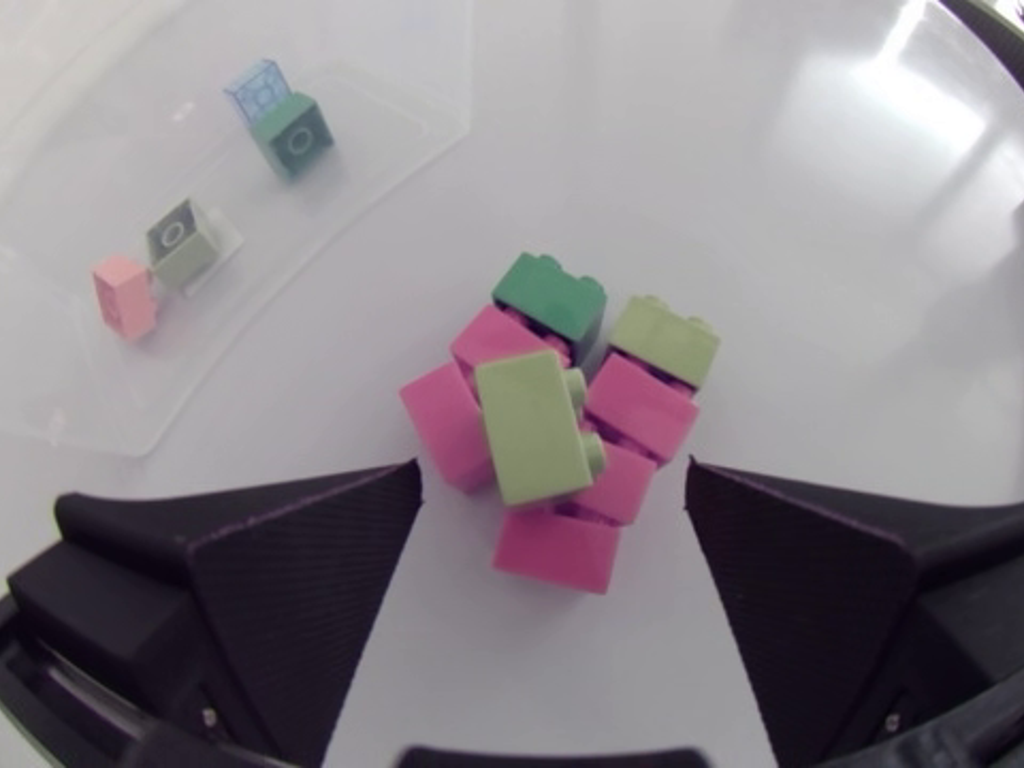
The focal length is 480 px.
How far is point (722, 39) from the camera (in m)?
0.26
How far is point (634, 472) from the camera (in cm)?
13.0
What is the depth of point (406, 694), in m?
0.13
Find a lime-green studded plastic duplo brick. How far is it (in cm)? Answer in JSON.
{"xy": [532, 393], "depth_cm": 10.4}
